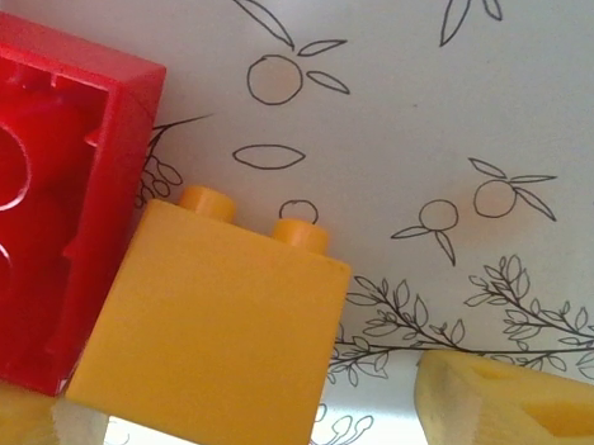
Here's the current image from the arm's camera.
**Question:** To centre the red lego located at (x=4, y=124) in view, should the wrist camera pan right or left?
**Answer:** Left.

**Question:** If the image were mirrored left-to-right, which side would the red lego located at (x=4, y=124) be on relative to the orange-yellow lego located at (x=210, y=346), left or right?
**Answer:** Right.

